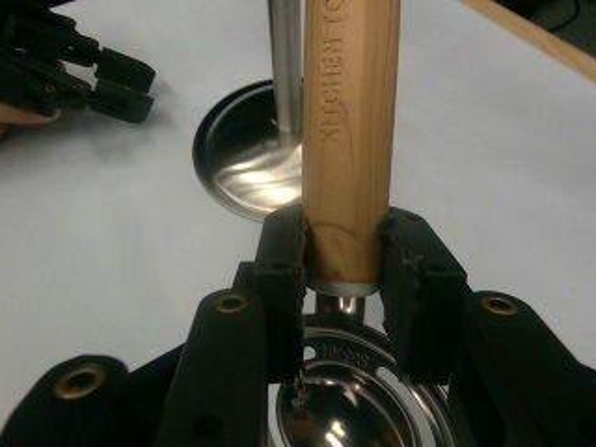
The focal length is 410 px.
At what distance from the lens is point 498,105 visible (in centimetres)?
33.0

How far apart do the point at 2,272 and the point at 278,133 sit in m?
0.206

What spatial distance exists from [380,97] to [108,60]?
0.914 ft

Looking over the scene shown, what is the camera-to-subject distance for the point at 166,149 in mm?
309

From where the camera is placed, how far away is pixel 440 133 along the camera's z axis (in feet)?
1.032

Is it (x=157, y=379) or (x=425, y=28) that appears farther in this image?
(x=425, y=28)

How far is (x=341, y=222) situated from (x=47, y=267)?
0.238 metres

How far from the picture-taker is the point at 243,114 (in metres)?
0.319

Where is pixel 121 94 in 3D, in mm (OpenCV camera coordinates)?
(-124, -91, 284)

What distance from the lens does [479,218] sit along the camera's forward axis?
27.3cm

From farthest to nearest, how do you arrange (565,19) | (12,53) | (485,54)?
(565,19) → (485,54) → (12,53)

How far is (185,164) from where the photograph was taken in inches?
11.86

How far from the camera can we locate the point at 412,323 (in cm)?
7.7

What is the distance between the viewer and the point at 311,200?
99 mm

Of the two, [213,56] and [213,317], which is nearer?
[213,317]

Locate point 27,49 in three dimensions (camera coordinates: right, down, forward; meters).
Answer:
(-0.191, -0.123, 0.285)

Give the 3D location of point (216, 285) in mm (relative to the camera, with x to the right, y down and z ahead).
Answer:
(-50, 38, 250)

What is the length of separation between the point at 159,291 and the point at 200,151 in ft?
0.363

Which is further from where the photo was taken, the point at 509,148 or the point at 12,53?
the point at 509,148

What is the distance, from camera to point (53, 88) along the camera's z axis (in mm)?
260

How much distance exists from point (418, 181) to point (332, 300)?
0.211 metres

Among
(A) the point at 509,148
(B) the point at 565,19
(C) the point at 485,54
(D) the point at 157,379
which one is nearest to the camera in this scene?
(D) the point at 157,379

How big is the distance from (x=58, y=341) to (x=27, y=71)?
16.8 cm
